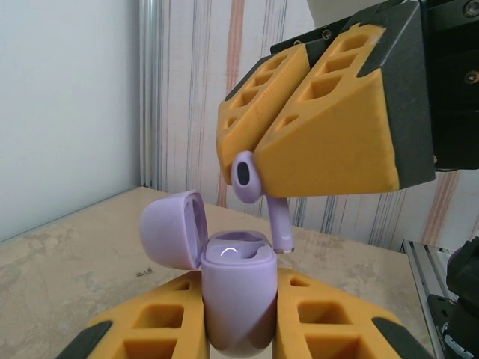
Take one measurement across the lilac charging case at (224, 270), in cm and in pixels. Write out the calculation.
Actual span: about 4.5 cm
Opposite edges: (170, 195), (272, 337)
Span in pixels = sqrt((272 - 170)^2 + (337 - 195)^2) = 175 px
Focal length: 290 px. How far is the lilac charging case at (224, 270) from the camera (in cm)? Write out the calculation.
Depth = focal length * actual span / span in pixels = 290 * 4.5 / 175 = 7.5 cm
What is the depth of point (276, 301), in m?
0.074
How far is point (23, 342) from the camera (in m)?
0.346
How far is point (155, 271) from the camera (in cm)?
49.1
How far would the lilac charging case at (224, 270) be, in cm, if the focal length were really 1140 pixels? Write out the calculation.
Depth = focal length * actual span / span in pixels = 1140 * 4.5 / 175 = 29.3 cm
